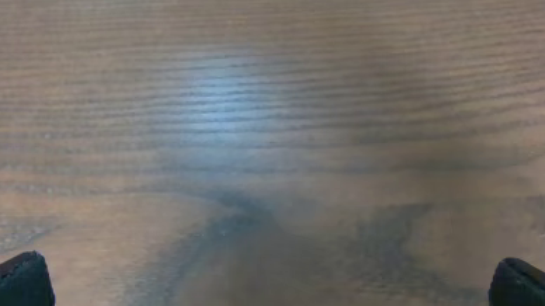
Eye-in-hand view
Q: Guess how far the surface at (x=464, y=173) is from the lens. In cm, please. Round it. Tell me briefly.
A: The estimated depth of the surface at (x=464, y=173) from the camera is 21 cm.
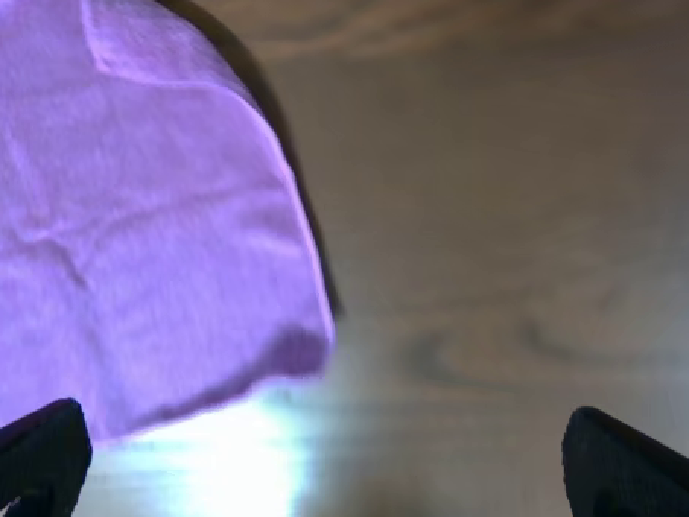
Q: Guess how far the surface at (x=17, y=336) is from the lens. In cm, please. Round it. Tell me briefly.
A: The estimated depth of the surface at (x=17, y=336) from the camera is 32 cm.
